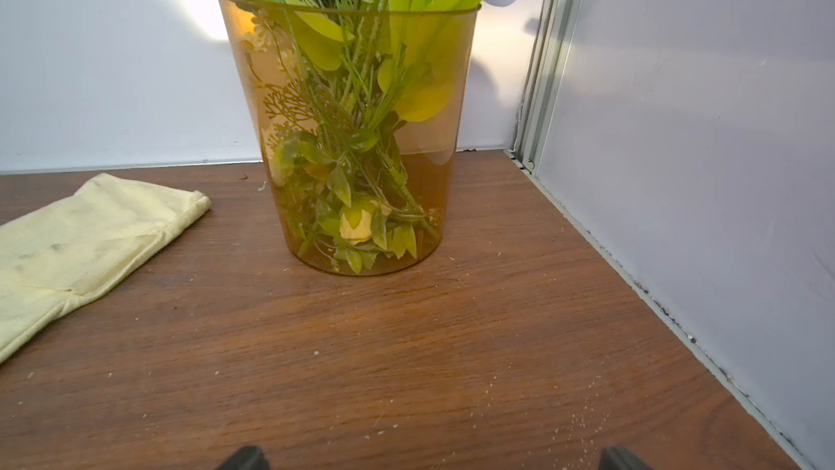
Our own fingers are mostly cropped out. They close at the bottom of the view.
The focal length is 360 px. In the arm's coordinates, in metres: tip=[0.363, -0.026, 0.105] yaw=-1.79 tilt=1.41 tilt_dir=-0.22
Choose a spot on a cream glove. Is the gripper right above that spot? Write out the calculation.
Cream glove: at (63, 267)
Where the gripper would land: below the image
Offset right in the image ≈ -0.256 m
Offset up in the image ≈ 0.156 m
Image right, in the arm's axes = (cos(yaw), sin(yaw)) = (cos(-1.79), sin(-1.79)) = (-0.217, -0.976)
Image up, in the arm's axes = (-sin(yaw), cos(yaw)) = (0.976, -0.217)
Move = offset right × image right + offset up × image up = -0.256 × (-0.217, -0.976) + 0.156 × (0.976, -0.217) = (0.208, 0.216) m
Target = tip + move = (0.363, -0.026) + (0.208, 0.216) = (0.571, 0.190) m
Distance to move = √(0.208² + 0.216²) = 0.300 m
Lined up (within 0.02 m)? 0.300 ≥ 0.02, so no
